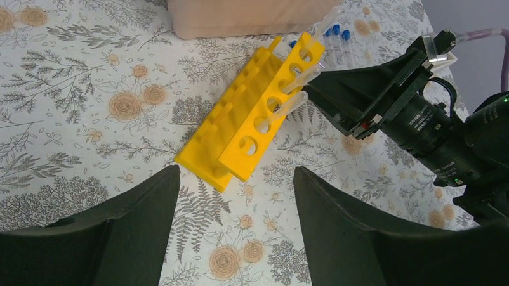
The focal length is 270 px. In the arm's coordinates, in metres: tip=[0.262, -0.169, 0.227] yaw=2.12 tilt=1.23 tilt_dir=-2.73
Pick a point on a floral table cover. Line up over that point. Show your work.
Floral table cover: at (96, 91)
Where the gripper would land: (178, 204)
Offset right in the image ≈ -0.115 m
Offset up in the image ≈ 0.137 m
Image right, in the arm's axes = (cos(yaw), sin(yaw)) = (cos(2.12), sin(2.12)) = (-0.522, 0.853)
Image up, in the arm's axes = (-sin(yaw), cos(yaw)) = (-0.853, -0.522)
Move = offset right · image right + offset up · image up = -0.115 · (-0.522, 0.853) + 0.137 · (-0.853, -0.522) = (-0.057, -0.170) m
Goal = tip + move = (0.262, -0.169) + (-0.057, -0.170) = (0.205, -0.339) m
Length of the move = √((-0.057)² + (-0.170)²) = 0.179 m
Lined up before the move (within 0.02 m)? 0.179 ≥ 0.02, so no
